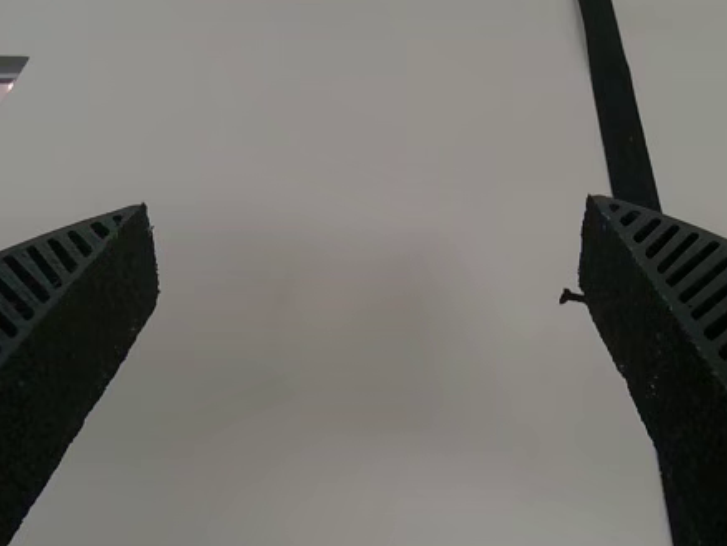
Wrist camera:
Distance of the black strip seen at 603,35 from the lens in mm? No need to be exact. Number only. -> 400
What's the depth to the surface at 14,85 in mm? No need to be exact. Number only. -> 403
Give me the range from the camera to the surface at 535,294. Use mm. No need to be exact. Number only. -> 303
If I drew a straight line from the surface at 359,375 to the black strip seen at 603,35, how long would it be in mm? No need to be exact. Number only. -> 276
How distant is the surface at 151,153 from the surface at 535,294 in mm? No need to be exact. Number only. -> 220
Estimate the camera's range to the surface at 151,153. Use mm. No need to be exact. Number only. -> 364
How much further away from here is the surface at 440,90 than the surface at 385,460 in mm? No need to be exact. Number only. -> 113
From where this photo was taken, how far away is the surface at 359,375 in mm? No need to be exact. Number only. -> 286
